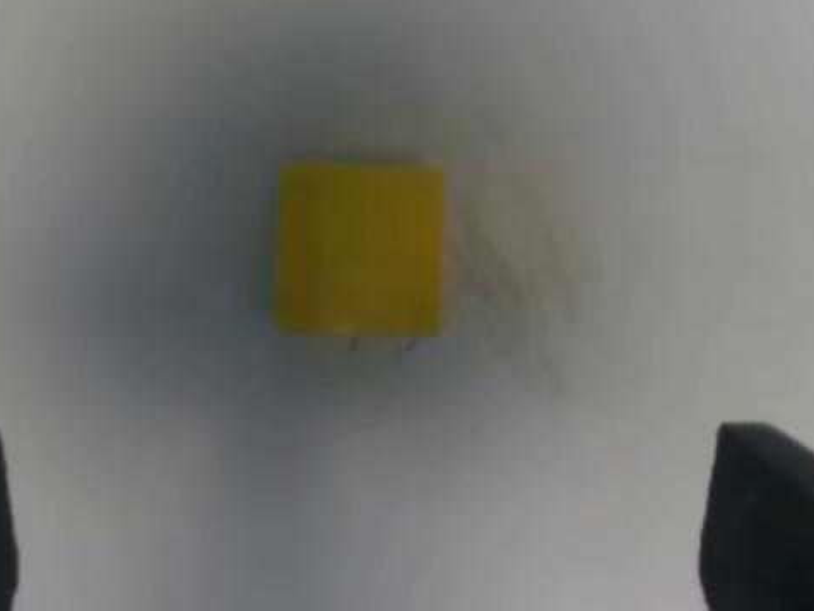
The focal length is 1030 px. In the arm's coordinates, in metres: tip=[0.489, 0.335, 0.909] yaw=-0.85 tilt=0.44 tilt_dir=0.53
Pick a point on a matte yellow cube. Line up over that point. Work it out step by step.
Matte yellow cube: pixel (361, 226)
Going straight down, the gripper lands at: (302, 331)
Gap right in the picture ≈ 0.012 m
Gap up in the picture ≈ 0.028 m
Picture right, in the arm's axes = (cos(yaw), sin(yaw)) = (cos(-0.85), sin(-0.85)) = (0.660, -0.751)
Picture up, in the arm's axes = (-sin(yaw), cos(yaw)) = (0.751, 0.660)
Move = gap right × picture right + gap up × picture up = 0.012 × (0.660, -0.751) + 0.028 × (0.751, 0.660) = (0.029, 0.009) m
New position = tip + move = (0.489, 0.335) + (0.029, 0.009) = (0.518, 0.344) m
Distance to move = √(0.029² + 0.009²) = 0.030 m
Lined up before the move (within 0.02 m)? 0.030 ≥ 0.02, so no
